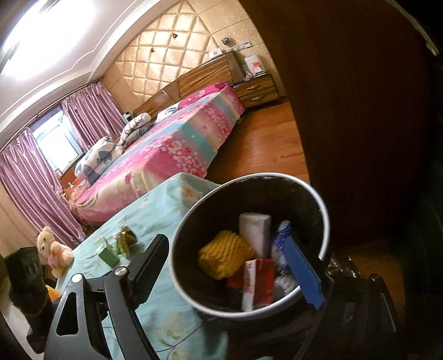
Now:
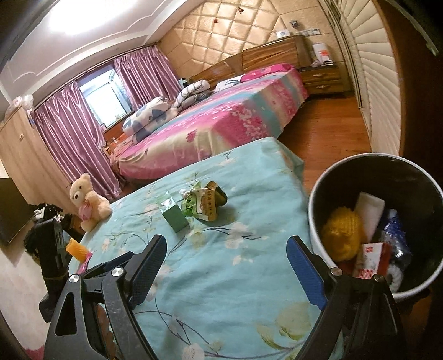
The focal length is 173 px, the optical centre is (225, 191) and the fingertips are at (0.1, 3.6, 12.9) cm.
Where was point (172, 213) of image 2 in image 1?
[105, 254]
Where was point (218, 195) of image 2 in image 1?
[129, 237]
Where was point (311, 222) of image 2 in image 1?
[170, 255]
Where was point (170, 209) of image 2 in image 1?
[103, 252]
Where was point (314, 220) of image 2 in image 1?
[174, 252]
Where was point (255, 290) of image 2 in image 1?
[152, 304]
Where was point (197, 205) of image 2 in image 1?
[120, 246]
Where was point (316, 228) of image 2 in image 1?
[178, 258]
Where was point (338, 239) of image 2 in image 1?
[212, 261]
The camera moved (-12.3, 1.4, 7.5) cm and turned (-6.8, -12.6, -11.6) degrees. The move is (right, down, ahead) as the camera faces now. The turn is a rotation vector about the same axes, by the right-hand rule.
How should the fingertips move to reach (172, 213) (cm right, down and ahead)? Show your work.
Match in image 1: (105, 254)
Lens distortion: too large to triangulate
Depth by eye: about 28.7 cm
Right of the camera: about -9.1 cm
Down from the camera: about 3.7 cm
Offset = (right, down, depth) - fingertips = (-9.1, 3.7, 28.7) - (0.1, 3.6, 12.9) = (-9.2, 0.1, 15.8) cm
Would closing now pinch that exact spot? no
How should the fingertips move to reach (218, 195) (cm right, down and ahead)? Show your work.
Match in image 1: (129, 237)
Lens distortion: too large to triangulate
Depth by eye: about 26.8 cm
Right of the camera = (x - centre x) * depth / focal length = (218 - 225) * 26.8 / 173 = -1.1 cm
Down from the camera = (y - centre y) * depth / focal length = (195 - 191) * 26.8 / 173 = 0.6 cm
Offset = (right, down, depth) - fingertips = (-1.1, 0.6, 26.8) - (0.1, 3.6, 12.9) = (-1.2, -3.0, 13.9) cm
Would closing now pinch that exact spot? no
